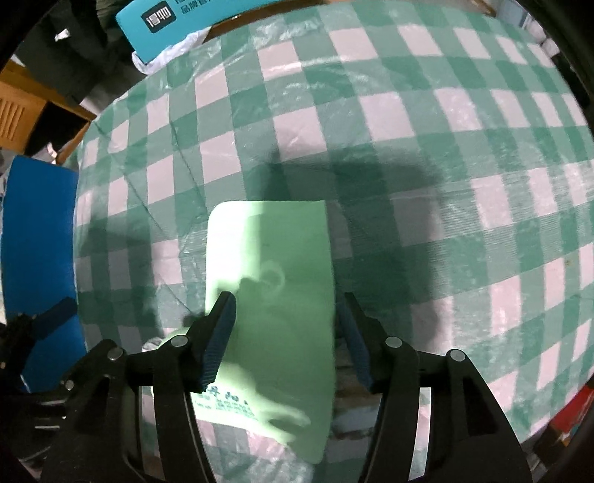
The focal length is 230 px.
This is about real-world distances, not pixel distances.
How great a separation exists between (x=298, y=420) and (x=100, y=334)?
0.678ft

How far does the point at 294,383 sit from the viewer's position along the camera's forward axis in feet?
0.310

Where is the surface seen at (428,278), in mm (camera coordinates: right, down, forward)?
(81, 22, 113)

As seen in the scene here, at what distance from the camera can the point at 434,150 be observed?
0.374 feet

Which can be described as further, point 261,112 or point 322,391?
point 261,112

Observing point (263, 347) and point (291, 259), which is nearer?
point (263, 347)

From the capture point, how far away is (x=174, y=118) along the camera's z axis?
159 millimetres

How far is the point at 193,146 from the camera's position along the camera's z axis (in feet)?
0.508

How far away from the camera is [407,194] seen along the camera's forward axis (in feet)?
0.393

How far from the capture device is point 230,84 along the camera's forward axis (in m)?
0.146

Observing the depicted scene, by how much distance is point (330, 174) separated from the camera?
13.2 cm

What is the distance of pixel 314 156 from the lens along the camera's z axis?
13.5 cm

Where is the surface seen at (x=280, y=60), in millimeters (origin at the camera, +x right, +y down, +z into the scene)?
(-5, -137, 135)

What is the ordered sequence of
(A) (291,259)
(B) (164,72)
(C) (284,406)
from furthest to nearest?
(B) (164,72) > (A) (291,259) > (C) (284,406)

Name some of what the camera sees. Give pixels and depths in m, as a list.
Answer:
- green-and-white checked tablecloth (389, 111): 0.121 m
- pale green soft bag (282, 252): 0.128 m

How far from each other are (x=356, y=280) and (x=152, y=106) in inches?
8.98

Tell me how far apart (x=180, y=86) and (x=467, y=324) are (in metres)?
0.285

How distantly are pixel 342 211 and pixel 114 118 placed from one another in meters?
0.259
